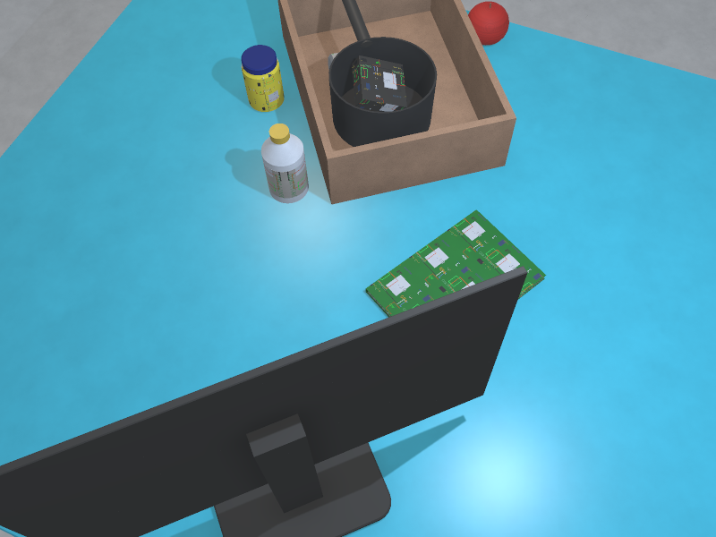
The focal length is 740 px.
nearer the camera? the monitor seen at (268, 413) or the box seen at (379, 84)
Use a full sentence.
=> In the comparison between the monitor seen at (268, 413) and the box seen at (379, 84), the closer to the camera is the monitor.
Does pixel (342, 38) fall at a range of less than 3 m from the camera? (yes/no)
=> Yes.
Pick the farther one: pixel (229, 524) or the bottle seen at (285, 165). Use a full sentence.
=> Of pixel (229, 524) and the bottle seen at (285, 165), the one with the larger depth is the bottle seen at (285, 165).
What's the distance to the jar seen at (262, 78) from the camera position? Use a full sentence.
=> The depth of the jar seen at (262, 78) is 1.237 m.
Which is closest to the camera between pixel (352, 430) and pixel (69, 219)? Use a full sentence.
=> Between pixel (69, 219) and pixel (352, 430), the nearer to the camera turns out to be pixel (352, 430).
distance camera pixel (20, 433)
Use a full sentence.
=> The camera is separated from pixel (20, 433) by 1.035 m.
depth of pixel (289, 490)
Use a full sentence.
=> The z-distance from the camera to pixel (289, 490) is 0.880 m.
Could you work out the distance between the box seen at (379, 84) and the monitor seen at (268, 413)? Use a full sentence.
=> Measured in 3D, the distance from the box seen at (379, 84) to the monitor seen at (268, 413) is 0.661 m.
